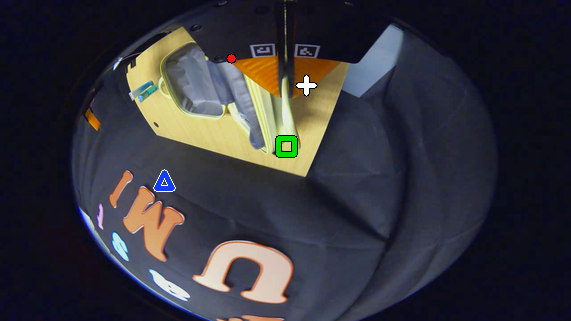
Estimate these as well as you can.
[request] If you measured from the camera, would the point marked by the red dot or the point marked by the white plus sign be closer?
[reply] point marked by the red dot
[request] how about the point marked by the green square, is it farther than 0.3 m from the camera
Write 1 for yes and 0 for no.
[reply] 0
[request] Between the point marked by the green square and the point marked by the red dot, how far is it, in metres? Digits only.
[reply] 0.192
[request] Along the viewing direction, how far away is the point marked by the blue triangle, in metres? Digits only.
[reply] 0.223
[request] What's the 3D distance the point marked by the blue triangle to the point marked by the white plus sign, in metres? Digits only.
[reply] 0.331
